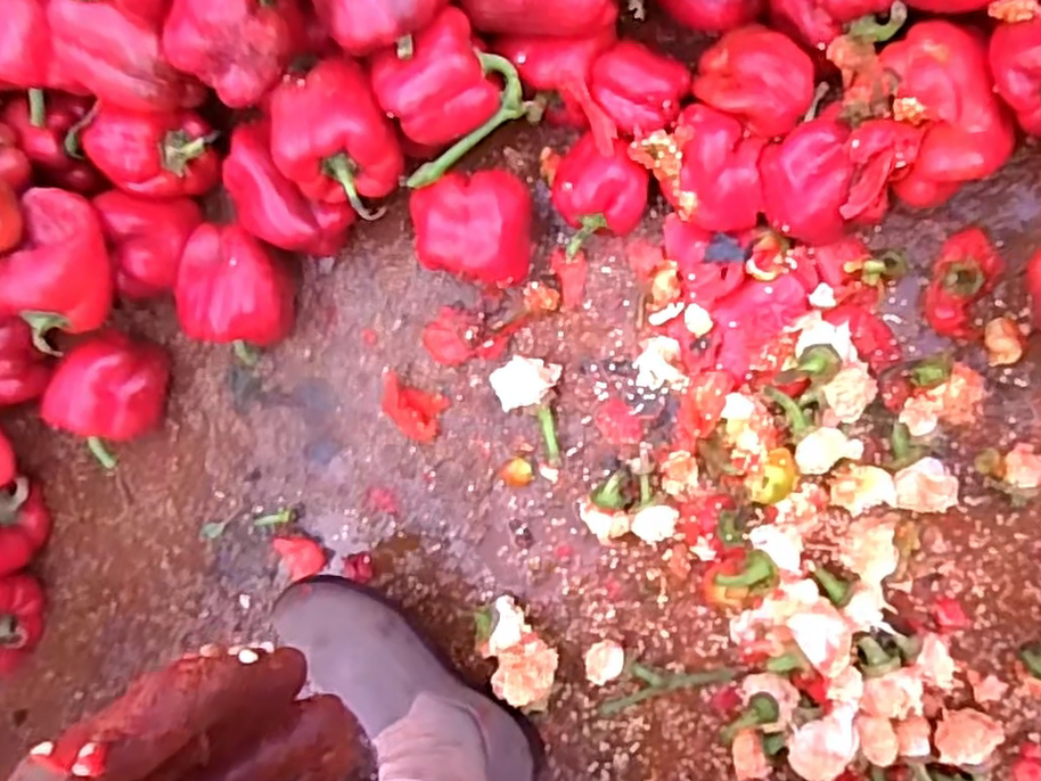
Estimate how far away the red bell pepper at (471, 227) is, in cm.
58.6
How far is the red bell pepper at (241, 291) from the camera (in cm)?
62.4
